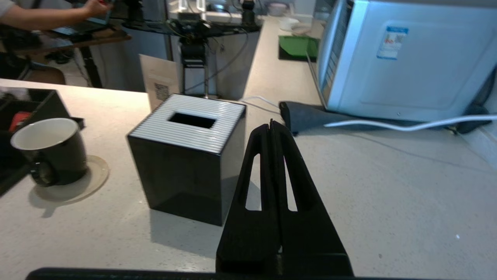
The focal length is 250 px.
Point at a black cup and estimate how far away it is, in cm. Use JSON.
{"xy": [50, 152], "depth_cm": 38.5}
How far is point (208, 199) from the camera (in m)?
0.351
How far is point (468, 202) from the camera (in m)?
0.453
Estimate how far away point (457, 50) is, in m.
0.536
